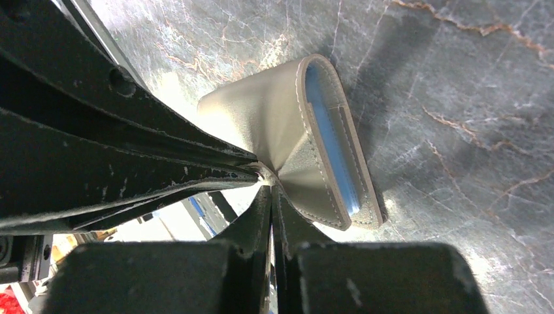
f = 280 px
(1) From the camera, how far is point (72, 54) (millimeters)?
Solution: about 68 millimeters
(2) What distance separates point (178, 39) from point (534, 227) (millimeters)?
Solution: about 208 millimeters
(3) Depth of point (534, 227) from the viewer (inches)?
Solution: about 3.1 inches
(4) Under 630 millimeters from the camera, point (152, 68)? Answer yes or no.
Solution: yes
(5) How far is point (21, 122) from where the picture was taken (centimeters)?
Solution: about 5.5 centimeters
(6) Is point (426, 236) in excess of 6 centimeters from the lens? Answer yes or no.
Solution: yes
